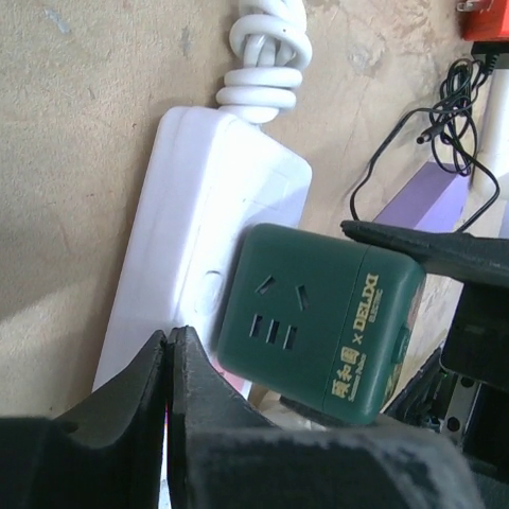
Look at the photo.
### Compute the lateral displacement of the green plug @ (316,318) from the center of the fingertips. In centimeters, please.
Right by 4.5 centimeters.

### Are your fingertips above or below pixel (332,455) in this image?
Above.

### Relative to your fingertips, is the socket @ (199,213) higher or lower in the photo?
Higher.

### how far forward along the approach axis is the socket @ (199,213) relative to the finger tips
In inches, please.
About 1.1 inches.

